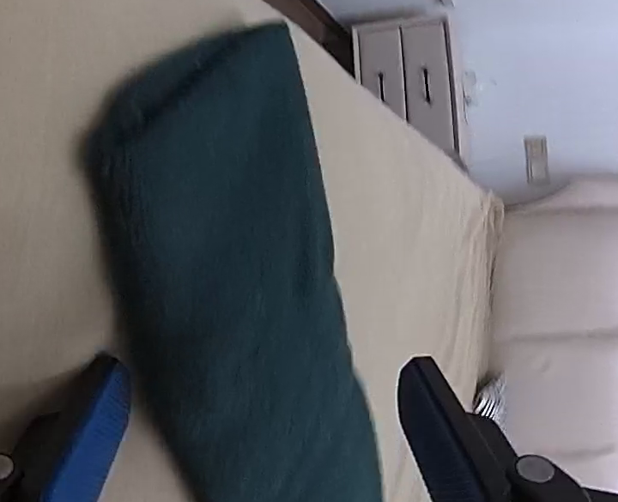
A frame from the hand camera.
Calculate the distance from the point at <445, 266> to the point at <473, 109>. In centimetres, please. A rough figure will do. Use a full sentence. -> The point at <445, 266> and the point at <473, 109> sit about 157 centimetres from each other.
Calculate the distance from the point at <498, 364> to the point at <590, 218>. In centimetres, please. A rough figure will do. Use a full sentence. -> The point at <498, 364> and the point at <590, 218> sit about 60 centimetres from each other.
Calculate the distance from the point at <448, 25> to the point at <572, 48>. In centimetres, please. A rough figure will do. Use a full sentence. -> The point at <448, 25> and the point at <572, 48> sit about 58 centimetres from each other.
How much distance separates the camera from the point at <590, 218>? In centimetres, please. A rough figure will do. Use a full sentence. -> The point at <590, 218> lies at roughly 166 centimetres from the camera.
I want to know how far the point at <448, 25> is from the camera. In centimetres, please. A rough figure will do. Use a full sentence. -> Measured from the camera, the point at <448, 25> is 160 centimetres away.
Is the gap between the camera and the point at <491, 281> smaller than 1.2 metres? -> No.
